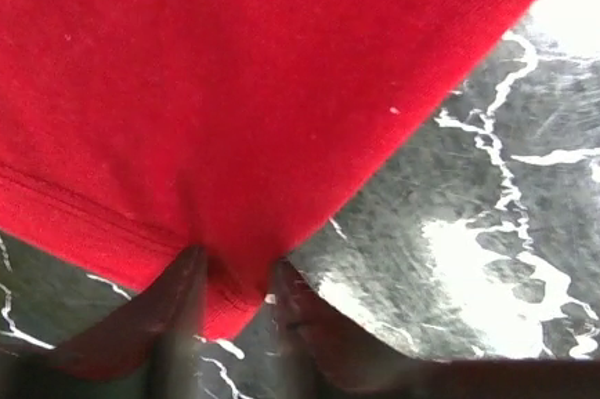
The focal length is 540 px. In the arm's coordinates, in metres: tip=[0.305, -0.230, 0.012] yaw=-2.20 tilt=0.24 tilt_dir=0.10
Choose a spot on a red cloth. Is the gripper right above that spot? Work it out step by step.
Red cloth: at (126, 61)
Going straight down, the gripper lands at: (237, 263)
Offset right in the picture: about -0.025 m
Offset up in the picture: about 0.058 m
Picture right, in the arm's axes = (cos(yaw), sin(yaw)) = (cos(-2.20), sin(-2.20)) = (-0.589, -0.808)
Picture up, in the arm's axes = (-sin(yaw), cos(yaw)) = (0.808, -0.589)
Move = offset right * picture right + offset up * picture up = -0.025 * (-0.589, -0.808) + 0.058 * (0.808, -0.589) = (0.062, -0.014) m
Target = tip + move = (0.305, -0.230) + (0.062, -0.014) = (0.367, -0.244) m
Distance to move = sqrt(0.062^2 + (-0.014)^2) = 0.064 m
Lined up (within 0.02 m)? 0.064 >= 0.02, so no
